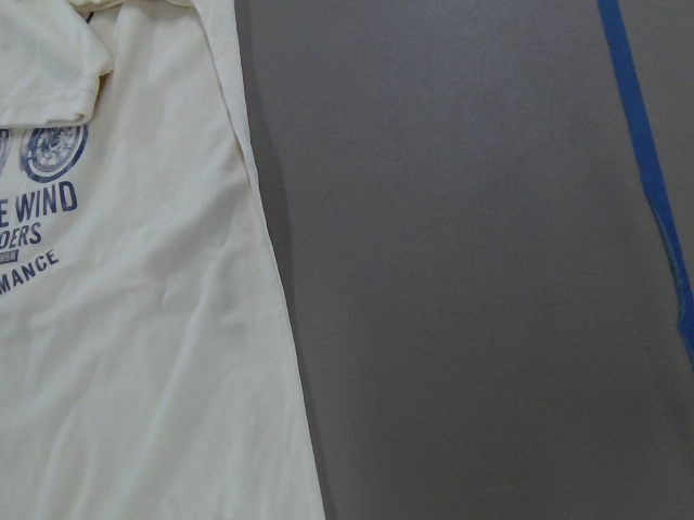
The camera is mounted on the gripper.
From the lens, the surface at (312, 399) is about 24.6 centimetres away.
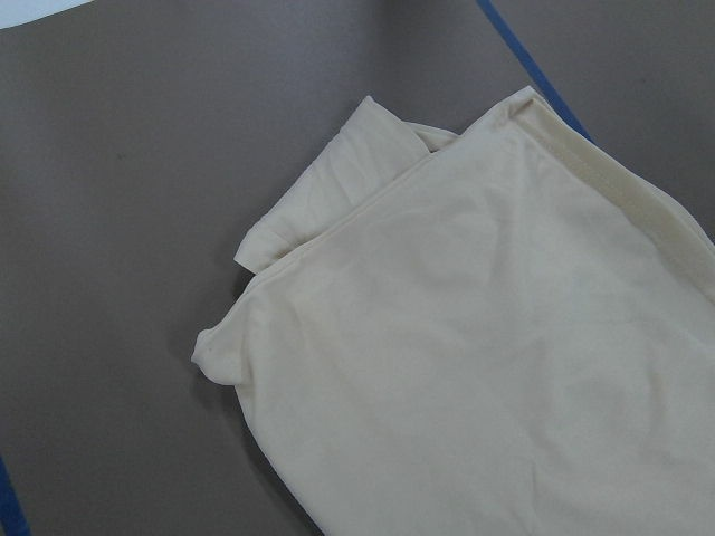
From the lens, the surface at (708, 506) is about 28.1 centimetres away.
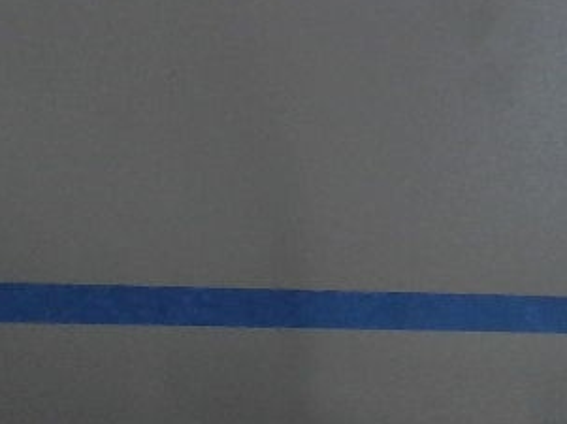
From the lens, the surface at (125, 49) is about 25.1 centimetres away.
